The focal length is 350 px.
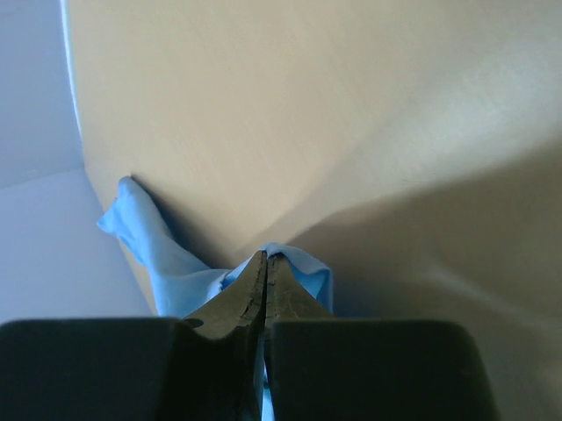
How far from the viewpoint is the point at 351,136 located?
0.129 m

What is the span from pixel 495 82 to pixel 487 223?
0.039 meters

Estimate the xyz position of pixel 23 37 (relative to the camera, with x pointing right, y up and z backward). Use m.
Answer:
(-0.325, 0.220, -0.430)

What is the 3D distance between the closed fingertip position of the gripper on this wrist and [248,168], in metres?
0.068

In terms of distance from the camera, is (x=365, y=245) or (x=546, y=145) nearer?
(x=546, y=145)

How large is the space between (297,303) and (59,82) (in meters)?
0.615

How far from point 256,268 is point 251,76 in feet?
0.316

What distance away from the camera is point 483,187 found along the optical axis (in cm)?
9.8

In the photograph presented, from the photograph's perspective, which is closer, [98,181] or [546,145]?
[546,145]

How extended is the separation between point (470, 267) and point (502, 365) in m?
0.035

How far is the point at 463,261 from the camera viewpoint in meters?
0.112

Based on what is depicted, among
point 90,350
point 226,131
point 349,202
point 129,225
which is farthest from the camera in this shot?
point 129,225

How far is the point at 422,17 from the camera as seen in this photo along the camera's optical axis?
0.308 ft

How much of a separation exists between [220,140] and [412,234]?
0.435ft

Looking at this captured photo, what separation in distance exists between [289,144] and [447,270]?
85 mm

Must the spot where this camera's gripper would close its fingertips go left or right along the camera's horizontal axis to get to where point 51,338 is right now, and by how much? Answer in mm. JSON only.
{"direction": "left", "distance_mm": 17}

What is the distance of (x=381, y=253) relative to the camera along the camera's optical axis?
0.459 ft

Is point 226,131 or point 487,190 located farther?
point 226,131

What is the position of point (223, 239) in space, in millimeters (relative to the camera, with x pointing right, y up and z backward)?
(-45, -20, -267)

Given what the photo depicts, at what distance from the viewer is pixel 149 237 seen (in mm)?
321

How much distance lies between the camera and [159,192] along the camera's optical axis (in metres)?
0.365

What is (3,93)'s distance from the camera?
0.502m

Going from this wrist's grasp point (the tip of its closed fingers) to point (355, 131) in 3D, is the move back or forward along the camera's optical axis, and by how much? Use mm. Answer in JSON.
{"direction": "back", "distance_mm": 22}

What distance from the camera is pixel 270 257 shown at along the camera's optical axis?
0.138 metres

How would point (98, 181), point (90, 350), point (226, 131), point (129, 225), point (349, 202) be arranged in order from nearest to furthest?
point (90, 350) → point (349, 202) → point (226, 131) → point (129, 225) → point (98, 181)

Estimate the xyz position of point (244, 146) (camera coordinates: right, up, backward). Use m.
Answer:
(-0.021, 0.037, -0.193)

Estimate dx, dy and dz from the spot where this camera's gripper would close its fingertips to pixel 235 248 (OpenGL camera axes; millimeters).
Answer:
(-29, -7, -105)
